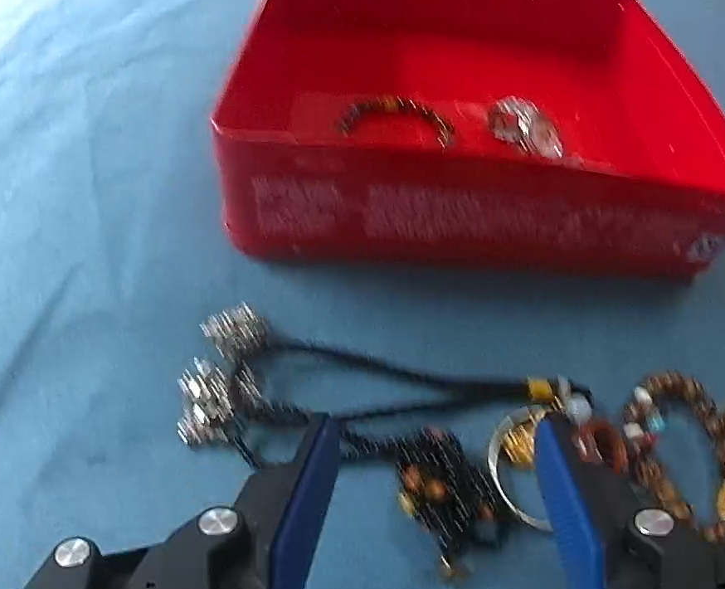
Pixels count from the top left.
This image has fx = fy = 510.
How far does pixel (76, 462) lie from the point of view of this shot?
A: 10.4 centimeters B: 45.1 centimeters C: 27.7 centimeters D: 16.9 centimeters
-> D
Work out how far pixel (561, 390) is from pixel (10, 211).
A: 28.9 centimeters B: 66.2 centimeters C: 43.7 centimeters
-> A
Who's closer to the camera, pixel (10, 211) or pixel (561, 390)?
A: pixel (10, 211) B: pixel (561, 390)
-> B
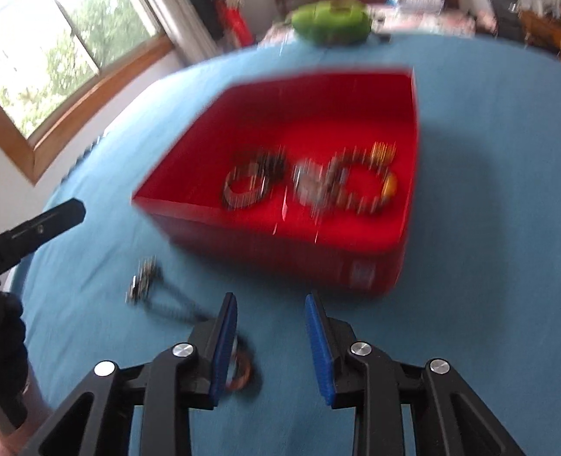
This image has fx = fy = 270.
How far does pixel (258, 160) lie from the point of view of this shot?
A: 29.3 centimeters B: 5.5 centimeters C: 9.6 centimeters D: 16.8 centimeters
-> A
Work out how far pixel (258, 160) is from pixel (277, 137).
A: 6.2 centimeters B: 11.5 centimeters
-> A
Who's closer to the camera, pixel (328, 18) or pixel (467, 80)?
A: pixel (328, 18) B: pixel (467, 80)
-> B
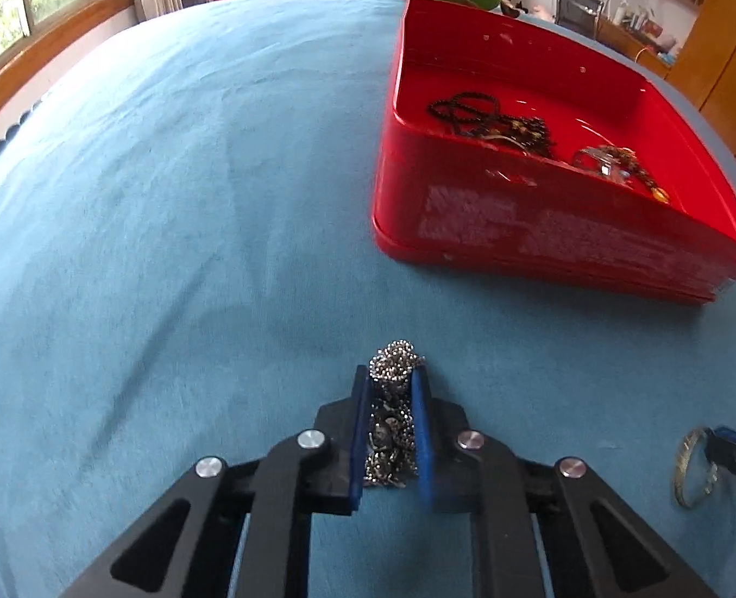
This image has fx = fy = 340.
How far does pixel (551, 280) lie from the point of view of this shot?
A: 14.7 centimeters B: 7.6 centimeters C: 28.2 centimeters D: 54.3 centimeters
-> A
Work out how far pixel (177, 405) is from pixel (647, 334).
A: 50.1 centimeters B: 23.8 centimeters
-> B
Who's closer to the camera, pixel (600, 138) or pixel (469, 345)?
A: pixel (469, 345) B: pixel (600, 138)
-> A
